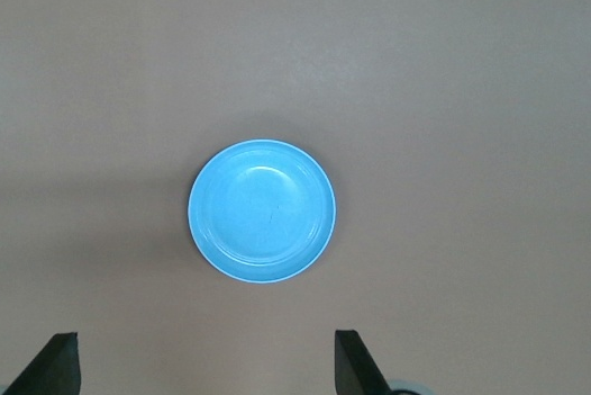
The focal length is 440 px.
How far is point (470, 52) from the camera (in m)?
0.572
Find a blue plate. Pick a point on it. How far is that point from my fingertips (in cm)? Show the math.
Where the fingertips would meet: at (206, 339), depth: about 16.4 cm
Blue plate: at (261, 209), depth: about 60.3 cm
Forward = object depth - fingertip depth = 60.3 - 16.4 = 43.9 cm
Right of the fingertips: about 4.7 cm
Down from the fingertips: about -2.0 cm
Distance = sqrt(forward^2 + right^2 + down^2) = sqrt(43.9^2 + 4.7^2 + (-2.0)^2) = 44.2 cm
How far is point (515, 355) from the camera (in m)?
0.637
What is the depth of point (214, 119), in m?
0.590
